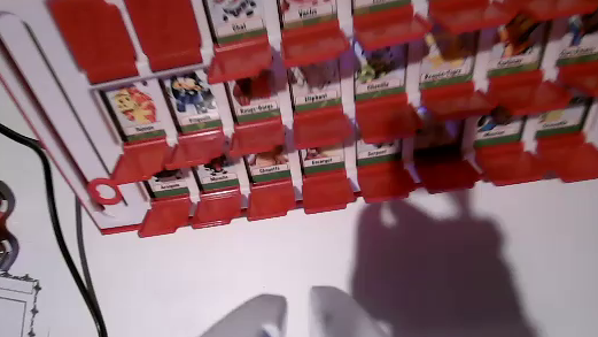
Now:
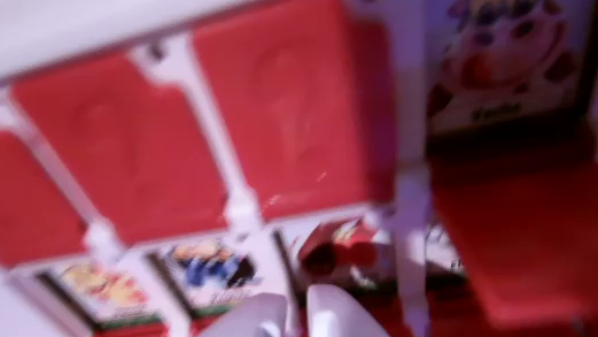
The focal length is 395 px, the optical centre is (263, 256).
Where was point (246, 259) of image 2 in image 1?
[208, 91]
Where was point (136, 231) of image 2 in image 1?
[158, 62]
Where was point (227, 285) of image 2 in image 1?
[197, 112]
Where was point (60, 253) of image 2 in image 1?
[120, 76]
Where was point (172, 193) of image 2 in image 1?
[177, 41]
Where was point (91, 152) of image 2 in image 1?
[145, 17]
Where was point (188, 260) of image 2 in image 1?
[179, 92]
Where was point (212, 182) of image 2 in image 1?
[195, 36]
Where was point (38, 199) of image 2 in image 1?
[117, 41]
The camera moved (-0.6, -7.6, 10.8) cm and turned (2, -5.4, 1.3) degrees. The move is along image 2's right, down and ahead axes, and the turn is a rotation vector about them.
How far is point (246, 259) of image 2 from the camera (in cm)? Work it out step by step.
In image 1: (208, 91)
Lens distortion: small
With the camera's turn undone = (208, 91) rotated by (-2, 5.4, -1.3) degrees = (243, 109)
Disparity in y = 109 − 259 = -150 px
Pixels from centre = 109 − 256 = -147 px
Depth = (focal length × move down − pixels from centre × move ahead) ÷ disparity = (395 × (-7.6) − (-147) × 10.8) ÷ (-150) = (-3002 − (-1587.6)) ÷ (-150) = -1414.4 ÷ (-150) = 9.4 cm
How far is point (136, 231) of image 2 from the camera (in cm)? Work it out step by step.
In image 1: (158, 62)
Lens distortion: small
With the camera's turn undone = (158, 62) rotated by (-2, 5.4, -1.3) degrees = (194, 84)
Disparity in y = 84 − 231 = -147 px
Pixels from centre = 84 − 256 = -172 px
Depth = (focal length × move down − pixels from centre × move ahead) ÷ disparity = (395 × (-7.6) − (-172) × 10.8) ÷ (-147) = (-3002 − (-1857.6)) ÷ (-147) = -1144.4 ÷ (-147) = 7.8 cm
